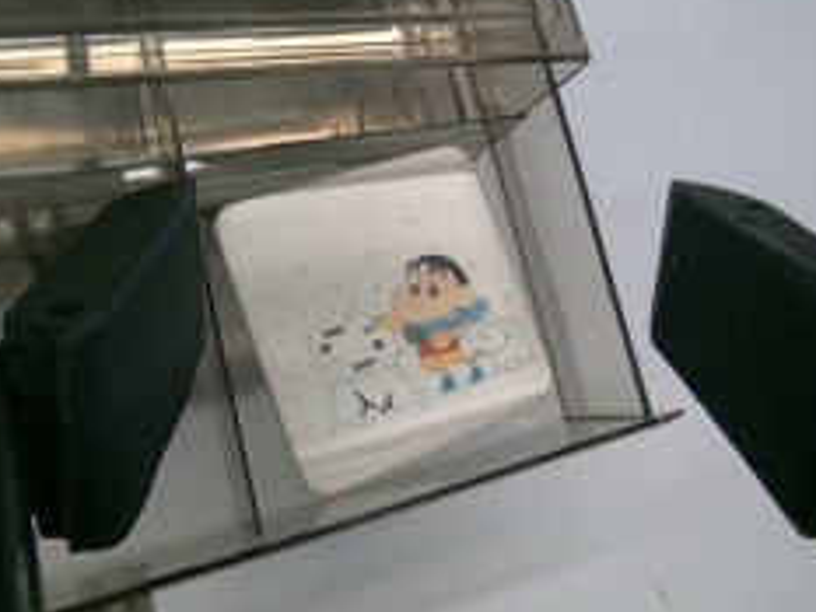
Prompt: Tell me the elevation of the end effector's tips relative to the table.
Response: ~0.12 metres.

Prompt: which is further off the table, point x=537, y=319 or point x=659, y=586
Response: Point x=537, y=319.

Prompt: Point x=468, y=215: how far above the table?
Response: ~0.08 metres.

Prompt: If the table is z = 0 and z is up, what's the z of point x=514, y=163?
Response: ~0.08 metres.

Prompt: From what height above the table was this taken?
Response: ~0.21 metres.

